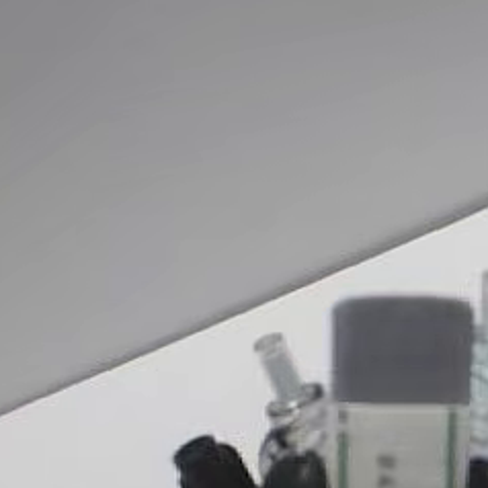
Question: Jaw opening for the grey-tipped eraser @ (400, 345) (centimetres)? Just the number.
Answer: 1.4

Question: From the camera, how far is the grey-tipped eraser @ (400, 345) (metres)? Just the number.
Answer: 0.106

